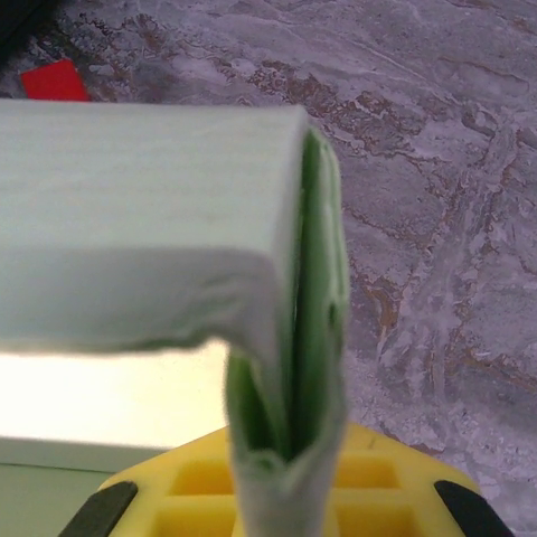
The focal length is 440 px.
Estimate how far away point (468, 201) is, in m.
0.289
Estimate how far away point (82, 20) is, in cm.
29.4
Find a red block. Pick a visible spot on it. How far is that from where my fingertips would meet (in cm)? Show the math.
Where the fingertips would meet: pixel (284, 434), depth ≈ 9.3 cm
Red block: pixel (56, 81), depth ≈ 25.1 cm
Ahead = object depth − fingertip depth = 25.1 − 9.3 = 15.8 cm
Right of the fingertips ≈ -13.1 cm
Down from the fingertips ≈ -14.4 cm
Total distance = √(ahead² + right² + down²) = √(15.8² + (-13.1)² + (-14.4)²) = 25.1 cm
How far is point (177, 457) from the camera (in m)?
0.072
